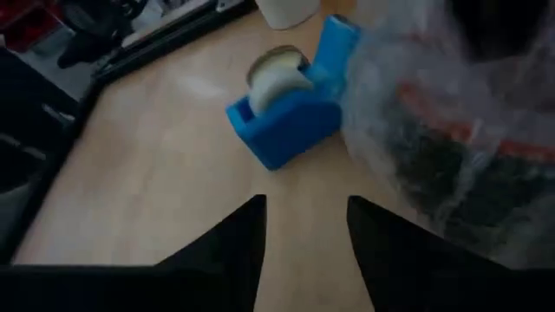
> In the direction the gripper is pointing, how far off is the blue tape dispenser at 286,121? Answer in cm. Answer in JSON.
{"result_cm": 11.7}
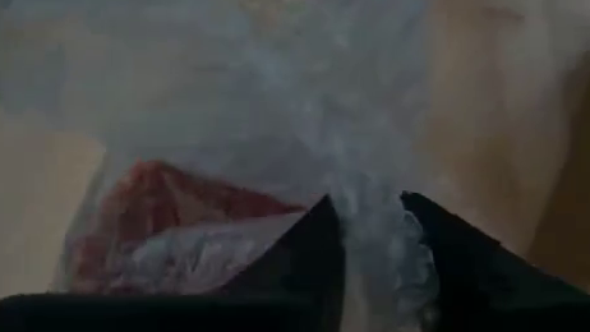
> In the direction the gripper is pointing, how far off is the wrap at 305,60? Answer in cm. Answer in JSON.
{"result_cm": 20.3}
